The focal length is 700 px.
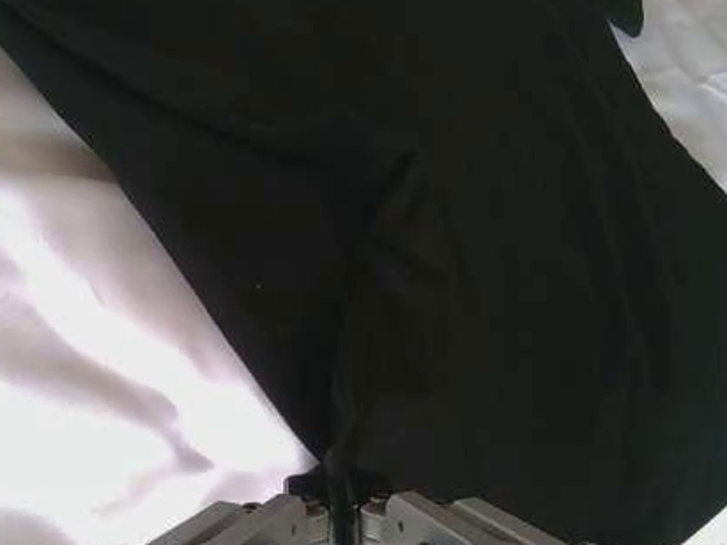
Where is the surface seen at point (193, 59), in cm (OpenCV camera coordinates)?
(-6.9, -8.7, 28.6)

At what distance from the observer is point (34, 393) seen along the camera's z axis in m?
0.190

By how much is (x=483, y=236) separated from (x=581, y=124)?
13.5 cm

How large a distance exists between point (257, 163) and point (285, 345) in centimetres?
6.8

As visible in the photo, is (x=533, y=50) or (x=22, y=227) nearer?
(x=22, y=227)

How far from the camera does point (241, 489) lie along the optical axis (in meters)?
0.223

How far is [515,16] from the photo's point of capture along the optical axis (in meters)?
0.451

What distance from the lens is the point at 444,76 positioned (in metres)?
0.383

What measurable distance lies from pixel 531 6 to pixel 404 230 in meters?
0.260

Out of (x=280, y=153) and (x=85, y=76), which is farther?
(x=280, y=153)

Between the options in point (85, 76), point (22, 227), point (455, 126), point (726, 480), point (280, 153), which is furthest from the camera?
point (726, 480)

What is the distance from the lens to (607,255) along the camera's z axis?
1.274 ft

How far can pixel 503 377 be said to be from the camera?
311mm

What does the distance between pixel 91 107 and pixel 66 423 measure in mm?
105

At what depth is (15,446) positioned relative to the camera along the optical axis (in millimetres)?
183

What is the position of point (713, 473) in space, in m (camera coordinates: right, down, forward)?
(0.201, 0.117, 0.414)

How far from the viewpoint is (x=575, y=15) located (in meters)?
0.491
